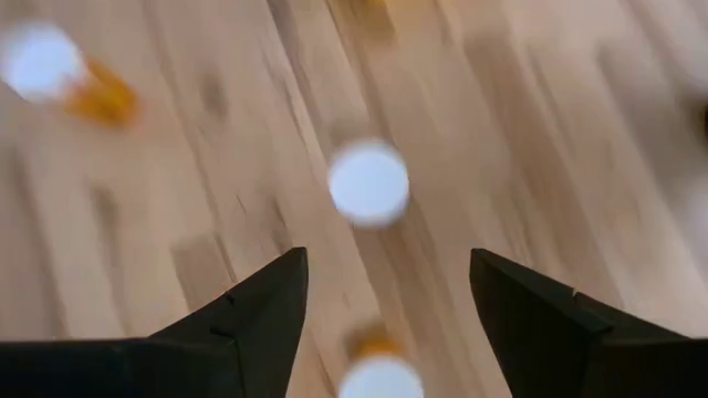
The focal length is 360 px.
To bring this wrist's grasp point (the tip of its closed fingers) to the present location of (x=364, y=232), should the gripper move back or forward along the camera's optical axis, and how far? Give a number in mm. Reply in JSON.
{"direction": "forward", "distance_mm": 154}

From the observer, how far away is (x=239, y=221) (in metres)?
0.268

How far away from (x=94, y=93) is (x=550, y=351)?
292 millimetres

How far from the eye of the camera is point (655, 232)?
0.256m

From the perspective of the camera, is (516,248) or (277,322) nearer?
(277,322)

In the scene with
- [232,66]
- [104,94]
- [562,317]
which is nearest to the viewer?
[562,317]

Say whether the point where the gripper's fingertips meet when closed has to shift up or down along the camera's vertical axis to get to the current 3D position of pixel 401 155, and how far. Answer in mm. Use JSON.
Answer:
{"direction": "up", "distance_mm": 52}

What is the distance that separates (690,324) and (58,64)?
1.486 feet

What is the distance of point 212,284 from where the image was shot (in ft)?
0.864

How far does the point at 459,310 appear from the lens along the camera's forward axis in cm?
25.4

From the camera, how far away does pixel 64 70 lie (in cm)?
22.4

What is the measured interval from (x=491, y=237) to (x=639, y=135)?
0.135 m

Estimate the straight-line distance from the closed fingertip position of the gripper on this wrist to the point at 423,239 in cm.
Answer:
15.6

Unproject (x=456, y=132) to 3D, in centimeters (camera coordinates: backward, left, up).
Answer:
(-27.0, -7.1, 5.1)

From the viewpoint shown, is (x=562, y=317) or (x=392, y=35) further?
(x=392, y=35)

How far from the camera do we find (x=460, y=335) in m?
0.252

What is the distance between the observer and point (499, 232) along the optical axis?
0.260 metres

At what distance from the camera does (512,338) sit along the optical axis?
82mm

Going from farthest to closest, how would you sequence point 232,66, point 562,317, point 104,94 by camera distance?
1. point 232,66
2. point 104,94
3. point 562,317

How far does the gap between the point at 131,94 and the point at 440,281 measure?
27.7cm

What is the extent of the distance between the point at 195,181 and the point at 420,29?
0.693ft

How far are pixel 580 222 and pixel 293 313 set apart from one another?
244 mm

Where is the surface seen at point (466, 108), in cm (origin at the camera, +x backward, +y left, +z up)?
(-27.2, -7.9, 6.9)

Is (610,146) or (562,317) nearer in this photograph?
(562,317)

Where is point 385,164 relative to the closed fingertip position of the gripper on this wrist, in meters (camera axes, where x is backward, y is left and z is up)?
(-0.094, -0.003, 0.039)

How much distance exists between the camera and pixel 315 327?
0.842 ft

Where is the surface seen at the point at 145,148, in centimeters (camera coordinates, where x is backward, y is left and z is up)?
(-27.8, 16.9, 4.0)
